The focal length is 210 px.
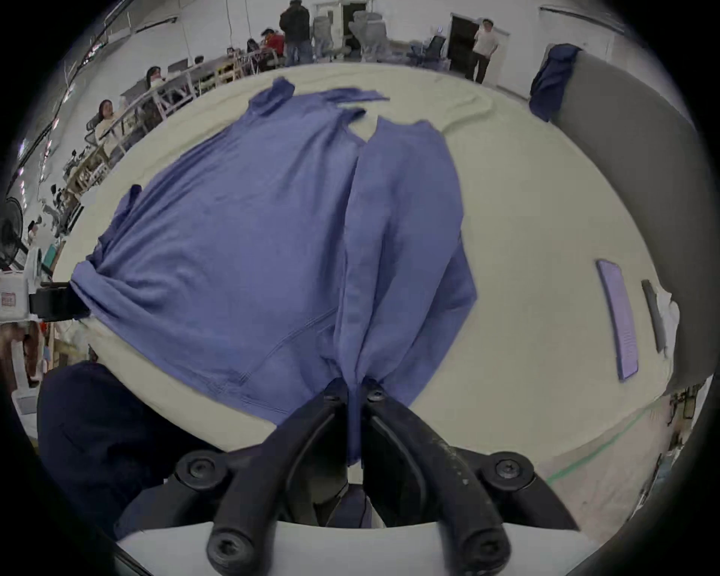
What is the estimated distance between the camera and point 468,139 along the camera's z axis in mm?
252

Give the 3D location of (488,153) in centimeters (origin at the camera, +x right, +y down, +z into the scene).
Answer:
(19.2, -20.2, 23.8)

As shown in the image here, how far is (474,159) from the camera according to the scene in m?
0.229

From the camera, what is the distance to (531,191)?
0.207 m

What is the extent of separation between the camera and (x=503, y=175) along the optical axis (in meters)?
0.216

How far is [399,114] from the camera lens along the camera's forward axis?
0.913ft

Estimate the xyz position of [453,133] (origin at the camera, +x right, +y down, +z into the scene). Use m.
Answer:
(0.147, -0.244, 0.256)

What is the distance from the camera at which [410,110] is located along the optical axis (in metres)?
0.291

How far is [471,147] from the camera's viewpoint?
24.0cm

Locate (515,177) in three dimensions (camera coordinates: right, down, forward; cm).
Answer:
(21.5, -15.4, 21.7)

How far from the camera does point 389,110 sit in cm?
28.6

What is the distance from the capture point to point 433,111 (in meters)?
0.298
